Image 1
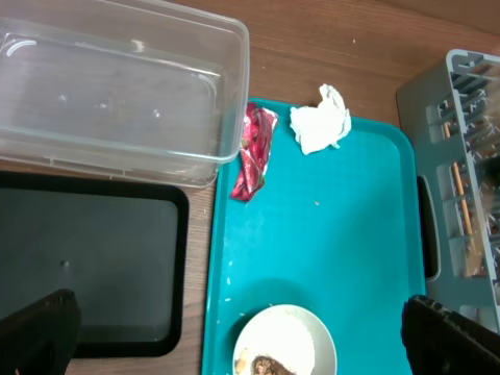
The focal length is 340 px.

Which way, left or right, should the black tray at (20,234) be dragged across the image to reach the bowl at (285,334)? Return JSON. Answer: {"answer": "right"}
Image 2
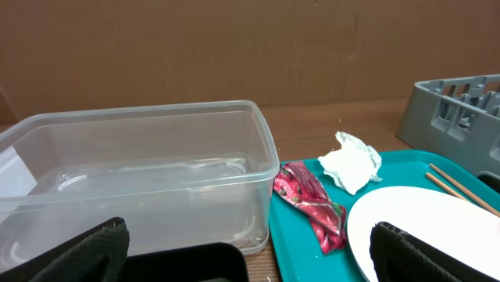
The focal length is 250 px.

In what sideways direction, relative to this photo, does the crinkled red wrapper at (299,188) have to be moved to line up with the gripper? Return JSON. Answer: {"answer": "left"}
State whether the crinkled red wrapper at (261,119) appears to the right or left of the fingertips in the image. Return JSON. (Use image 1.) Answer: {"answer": "right"}
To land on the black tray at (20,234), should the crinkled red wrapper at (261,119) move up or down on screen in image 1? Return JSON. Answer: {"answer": "down"}
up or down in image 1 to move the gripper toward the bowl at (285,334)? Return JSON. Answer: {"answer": "down"}
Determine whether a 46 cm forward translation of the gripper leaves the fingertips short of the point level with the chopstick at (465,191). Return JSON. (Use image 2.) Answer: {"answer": false}
